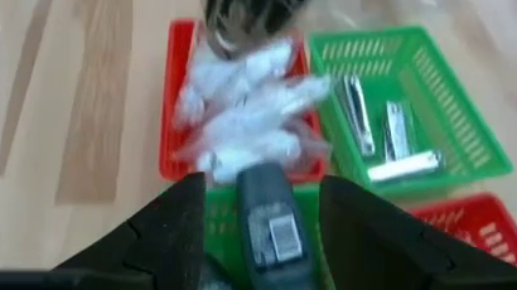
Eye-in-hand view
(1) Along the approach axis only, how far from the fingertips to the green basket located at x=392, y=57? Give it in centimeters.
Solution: 28.8
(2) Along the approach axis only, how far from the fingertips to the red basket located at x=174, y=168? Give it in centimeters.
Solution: 15.5
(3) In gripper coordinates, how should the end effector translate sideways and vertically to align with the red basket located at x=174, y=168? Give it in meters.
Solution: 0.044 to the left and 0.074 down
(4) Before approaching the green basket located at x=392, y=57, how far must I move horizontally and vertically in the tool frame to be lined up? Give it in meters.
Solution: 0.151 to the right and 0.025 down
